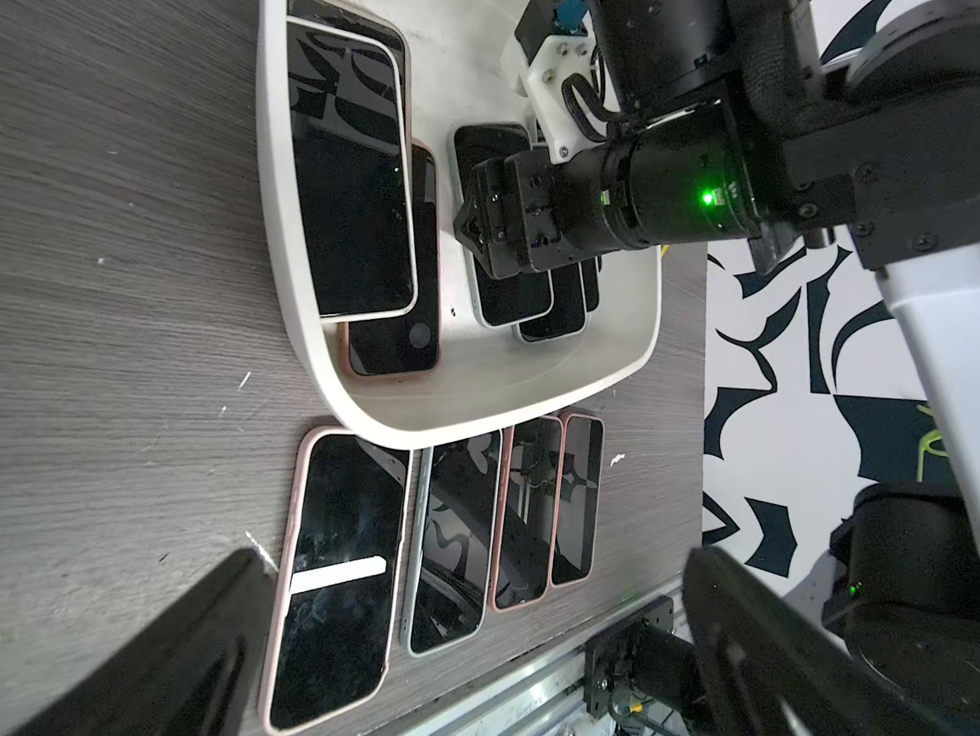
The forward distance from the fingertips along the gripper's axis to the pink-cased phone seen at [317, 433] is 141 millimeters.
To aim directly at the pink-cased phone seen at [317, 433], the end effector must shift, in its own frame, down.
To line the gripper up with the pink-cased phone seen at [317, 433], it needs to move 86 millimeters left.
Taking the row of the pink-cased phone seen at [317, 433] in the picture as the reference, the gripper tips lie below it.
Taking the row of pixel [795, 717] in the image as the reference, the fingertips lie above it.
